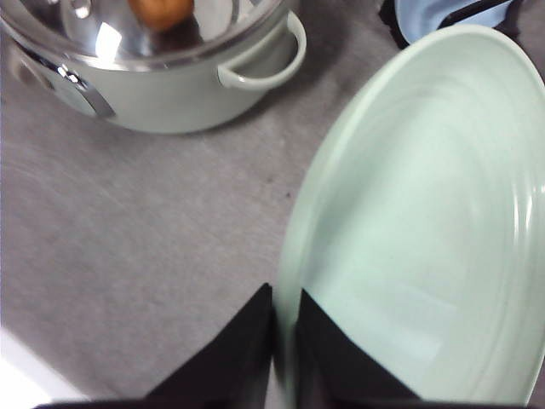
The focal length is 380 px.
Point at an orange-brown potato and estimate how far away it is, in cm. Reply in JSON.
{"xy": [159, 14], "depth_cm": 31.8}
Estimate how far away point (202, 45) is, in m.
0.264
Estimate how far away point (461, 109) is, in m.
0.158
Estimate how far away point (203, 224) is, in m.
0.371
